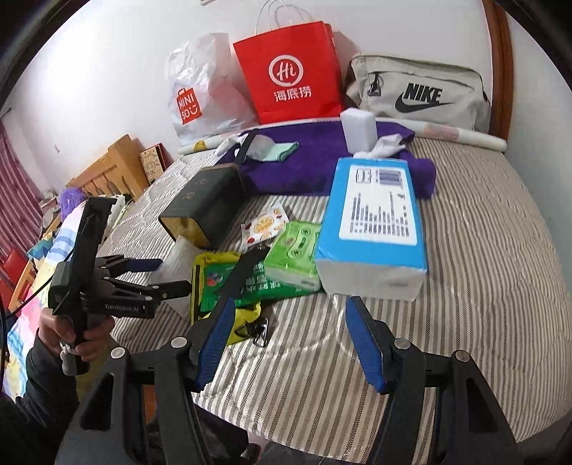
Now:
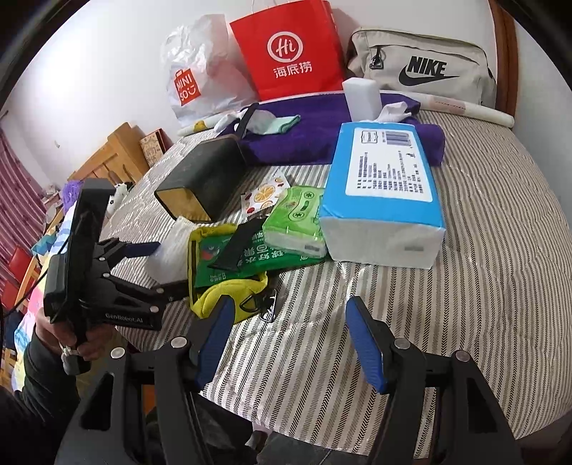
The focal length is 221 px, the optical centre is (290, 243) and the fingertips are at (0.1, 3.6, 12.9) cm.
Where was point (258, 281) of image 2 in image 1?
[252, 311]
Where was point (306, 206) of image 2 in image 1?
[303, 243]
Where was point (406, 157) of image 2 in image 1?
[396, 199]
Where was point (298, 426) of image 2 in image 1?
[294, 436]
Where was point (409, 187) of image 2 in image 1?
[396, 231]
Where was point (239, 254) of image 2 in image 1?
[241, 283]
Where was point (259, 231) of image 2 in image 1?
[259, 262]
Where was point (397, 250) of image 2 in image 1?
[383, 286]
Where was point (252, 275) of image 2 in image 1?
[248, 304]
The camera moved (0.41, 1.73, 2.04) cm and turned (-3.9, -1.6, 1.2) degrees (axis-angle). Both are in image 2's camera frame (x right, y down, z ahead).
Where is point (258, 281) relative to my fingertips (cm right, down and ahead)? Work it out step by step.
Same point in image 1: (252, 311)
Lens distortion: too large to triangulate
Depth by eye: about 17.8 cm
Right of the camera = (x - centre x) * depth / focal length = (258 - 290) * 17.8 / 221 = -2.6 cm
Down from the camera = (y - centre y) * depth / focal length = (281 - 243) * 17.8 / 221 = 3.1 cm
Offset = (right, down, depth) - fingertips = (-2.6, 3.1, 17.8) - (0.1, 3.6, 12.9) = (-2.7, -0.5, 4.9) cm
Between the fingers? no
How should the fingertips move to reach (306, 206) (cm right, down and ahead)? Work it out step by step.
Same point in image 1: (303, 243)
Lens distortion: small
Without the rotation = (303, 243) rotated by (3.9, 1.6, -1.2) degrees = (309, 228)
Shift in y = 228 - 206 = 22 px
Pixels from centre = 228 - 243 = -15 px
Depth = (focal length * move down - pixels from centre * move ahead) / shift = (221 * 1.73 - (-15) * 2.04) / 22 = (382.33 - (-30.6)) / 22 = 412.93 / 22 = 18.8 cm
Right of the camera = (x - centre x) * depth / focal length = (306 - 290) * 18.8 / 221 = 1.4 cm
Down from the camera = (y - centre y) * depth / focal length = (206 - 243) * 18.8 / 221 = -3.1 cm
Offset = (right, down, depth) - fingertips = (1.4, -3.1, 18.8) - (0.1, 3.6, 12.9) = (1.3, -6.7, 5.9) cm
Between the fingers? no
